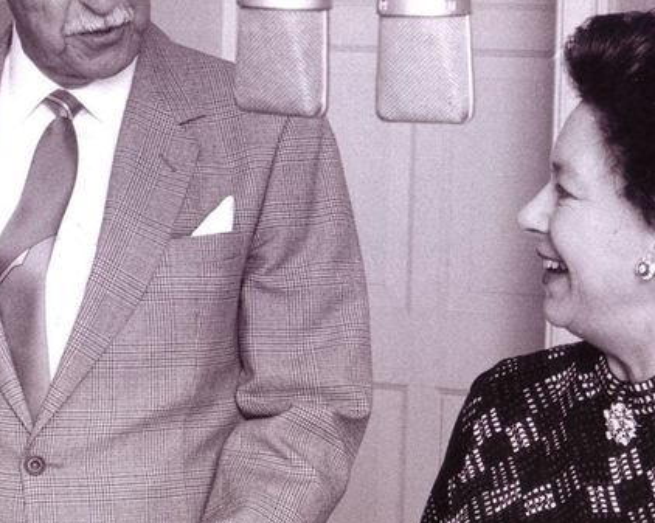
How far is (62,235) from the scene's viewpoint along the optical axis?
2024mm

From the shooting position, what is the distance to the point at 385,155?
4.89 m

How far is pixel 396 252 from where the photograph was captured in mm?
4923

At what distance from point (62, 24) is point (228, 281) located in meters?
0.33

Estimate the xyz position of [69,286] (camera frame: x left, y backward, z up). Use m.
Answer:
(0.28, -2.01, -0.03)

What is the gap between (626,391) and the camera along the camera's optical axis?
1718 mm

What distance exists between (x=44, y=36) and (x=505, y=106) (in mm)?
2903

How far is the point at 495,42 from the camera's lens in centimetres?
479

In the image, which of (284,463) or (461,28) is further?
(284,463)

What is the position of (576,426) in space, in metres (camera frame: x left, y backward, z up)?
(-0.23, -1.74, -0.15)

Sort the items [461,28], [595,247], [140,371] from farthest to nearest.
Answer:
[140,371], [595,247], [461,28]

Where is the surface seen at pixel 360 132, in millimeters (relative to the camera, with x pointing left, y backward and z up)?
(-85, -4903, 332)

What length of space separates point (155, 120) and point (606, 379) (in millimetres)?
605

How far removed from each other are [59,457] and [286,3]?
937mm

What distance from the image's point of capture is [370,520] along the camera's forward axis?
4932 millimetres

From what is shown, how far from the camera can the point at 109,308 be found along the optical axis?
1965mm

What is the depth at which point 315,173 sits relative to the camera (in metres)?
2.09

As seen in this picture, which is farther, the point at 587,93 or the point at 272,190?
the point at 272,190

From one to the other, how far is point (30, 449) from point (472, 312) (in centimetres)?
299

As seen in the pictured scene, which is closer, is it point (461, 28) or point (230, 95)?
point (461, 28)

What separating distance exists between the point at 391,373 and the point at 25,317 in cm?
301

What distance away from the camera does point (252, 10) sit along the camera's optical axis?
1.14m

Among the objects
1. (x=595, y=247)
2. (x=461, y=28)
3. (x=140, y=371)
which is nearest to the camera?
(x=461, y=28)
